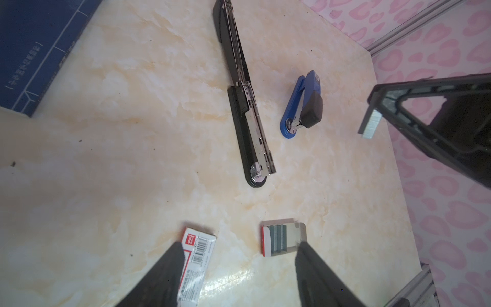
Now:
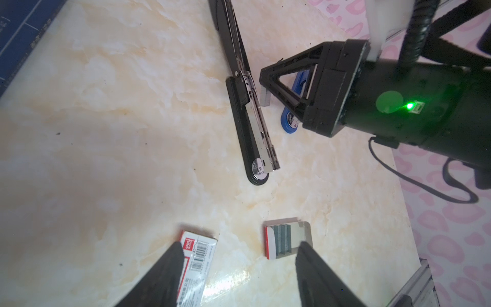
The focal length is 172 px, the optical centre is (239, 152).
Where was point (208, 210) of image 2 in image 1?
[209, 210]
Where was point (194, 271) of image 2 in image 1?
[195, 264]
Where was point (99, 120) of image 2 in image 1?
[114, 128]
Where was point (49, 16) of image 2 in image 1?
[74, 38]
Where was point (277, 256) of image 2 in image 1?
[272, 254]
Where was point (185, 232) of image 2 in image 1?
[187, 229]
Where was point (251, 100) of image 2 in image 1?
[250, 109]
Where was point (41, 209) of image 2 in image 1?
[66, 205]
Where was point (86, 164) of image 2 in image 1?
[103, 167]
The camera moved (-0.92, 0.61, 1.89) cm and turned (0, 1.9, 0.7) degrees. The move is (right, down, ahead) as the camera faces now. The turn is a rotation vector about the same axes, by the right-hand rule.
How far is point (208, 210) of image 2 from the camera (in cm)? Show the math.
In image 1: (209, 210)
Lens distortion: small
Without the rotation = (209, 210) rotated by (0, -1.9, -0.7) degrees = (204, 211)
Shift in x = 204 - 208 = -4 px, too small to triangulate
Depth ≈ 20.2 cm
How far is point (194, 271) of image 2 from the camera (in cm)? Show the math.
In image 1: (195, 264)
Lens distortion: small, but non-square pixels can throw off triangulation
Depth ≈ 16.9 cm
